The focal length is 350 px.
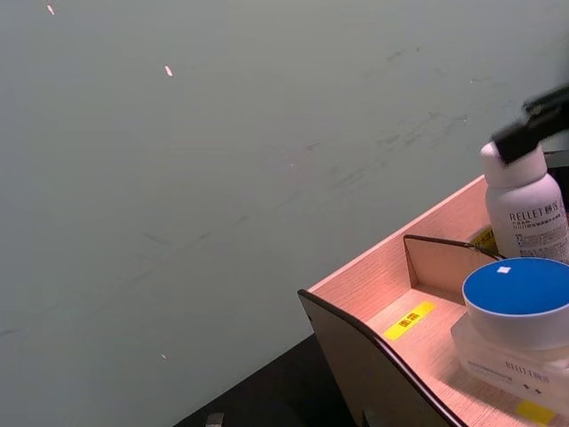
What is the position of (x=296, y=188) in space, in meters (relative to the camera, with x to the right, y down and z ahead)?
(0.013, -0.025, 0.430)

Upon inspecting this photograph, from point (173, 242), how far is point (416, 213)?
1.088 ft

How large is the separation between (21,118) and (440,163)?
50.2 centimetres

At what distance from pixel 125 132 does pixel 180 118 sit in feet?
0.19

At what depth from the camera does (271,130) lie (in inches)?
16.05

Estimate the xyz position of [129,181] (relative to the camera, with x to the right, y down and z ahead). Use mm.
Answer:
(-163, -28, 362)

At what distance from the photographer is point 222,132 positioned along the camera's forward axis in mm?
388

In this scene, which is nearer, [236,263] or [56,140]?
[56,140]

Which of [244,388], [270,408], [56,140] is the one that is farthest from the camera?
[244,388]

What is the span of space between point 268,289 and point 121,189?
20.5cm

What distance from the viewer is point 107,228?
36.2 cm

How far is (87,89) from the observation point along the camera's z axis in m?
0.34

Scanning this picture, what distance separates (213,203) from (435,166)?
0.32m

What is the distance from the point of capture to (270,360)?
448 millimetres

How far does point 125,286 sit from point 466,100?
1.680 feet

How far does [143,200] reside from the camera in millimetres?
370

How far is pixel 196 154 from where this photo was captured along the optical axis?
382 millimetres

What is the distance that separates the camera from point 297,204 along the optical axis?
0.43 meters

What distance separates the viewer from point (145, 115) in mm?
357

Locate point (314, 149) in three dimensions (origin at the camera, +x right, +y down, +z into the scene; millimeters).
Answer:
(35, -71, 430)

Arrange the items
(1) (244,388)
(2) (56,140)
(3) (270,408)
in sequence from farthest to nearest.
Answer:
1. (1) (244,388)
2. (3) (270,408)
3. (2) (56,140)

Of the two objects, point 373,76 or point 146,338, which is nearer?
point 146,338

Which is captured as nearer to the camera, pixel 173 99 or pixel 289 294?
pixel 173 99
